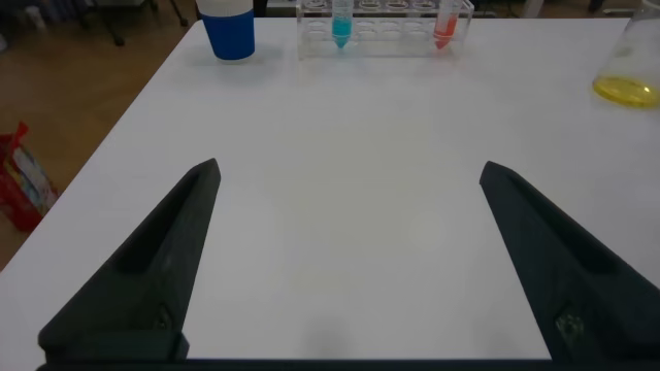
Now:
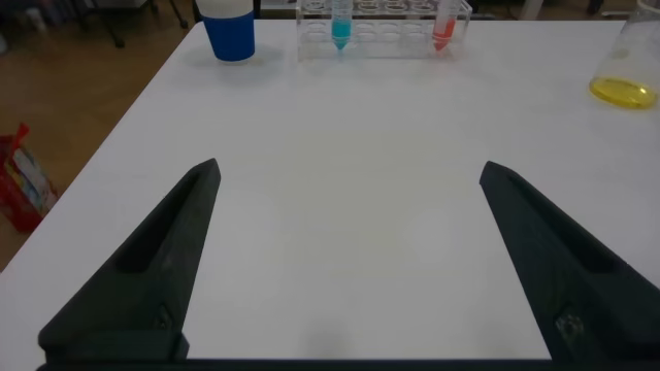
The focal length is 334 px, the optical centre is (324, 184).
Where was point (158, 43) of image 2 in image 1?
[158, 42]
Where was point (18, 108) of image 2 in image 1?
[17, 107]
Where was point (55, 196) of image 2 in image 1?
[55, 195]
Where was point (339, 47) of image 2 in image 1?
[340, 46]
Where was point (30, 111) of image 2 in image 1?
[30, 110]
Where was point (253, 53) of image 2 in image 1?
[253, 51]
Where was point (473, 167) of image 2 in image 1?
[473, 166]
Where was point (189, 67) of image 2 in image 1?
[188, 66]
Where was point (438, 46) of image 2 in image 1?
[440, 45]
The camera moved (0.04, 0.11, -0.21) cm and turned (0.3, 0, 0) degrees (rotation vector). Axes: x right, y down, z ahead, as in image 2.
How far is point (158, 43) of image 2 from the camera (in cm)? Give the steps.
Match in image 1: (158, 42)
Lens distortion: small
Without the rotation = (158, 42) rotated by (-0.3, 0, 0) degrees = (158, 44)
Parallax in y = 44 - 43 = 1 px, too small to triangulate
Estimated depth: about 225.8 cm
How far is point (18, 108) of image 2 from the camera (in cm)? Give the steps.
Match in image 1: (17, 107)
Lens distortion: small
Without the rotation = (17, 107) rotated by (-0.3, 0, 0) degrees = (17, 109)
Parallax in x = 17 - 18 = -1 px, too small to triangulate
Estimated depth: about 169.6 cm
